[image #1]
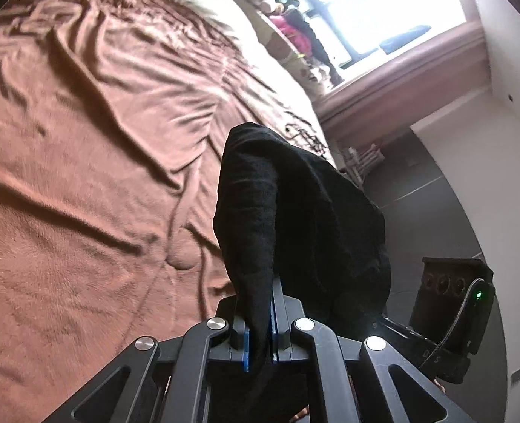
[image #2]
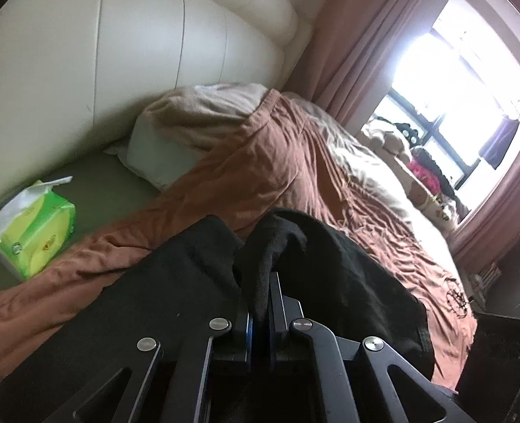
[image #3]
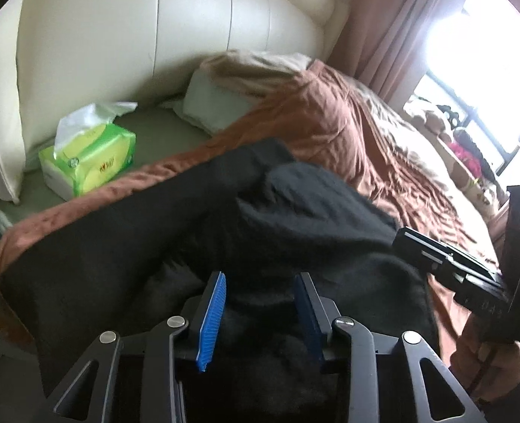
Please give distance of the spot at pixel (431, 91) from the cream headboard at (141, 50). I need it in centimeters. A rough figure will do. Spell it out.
two hundred forty-one centimetres
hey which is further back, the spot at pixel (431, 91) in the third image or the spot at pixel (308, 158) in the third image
the spot at pixel (431, 91) in the third image
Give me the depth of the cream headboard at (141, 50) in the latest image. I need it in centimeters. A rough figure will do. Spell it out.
twenty-nine centimetres
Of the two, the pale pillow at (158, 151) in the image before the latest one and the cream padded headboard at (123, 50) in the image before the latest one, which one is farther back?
the pale pillow
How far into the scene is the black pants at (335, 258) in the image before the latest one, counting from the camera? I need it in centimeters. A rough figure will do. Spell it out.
fifteen centimetres
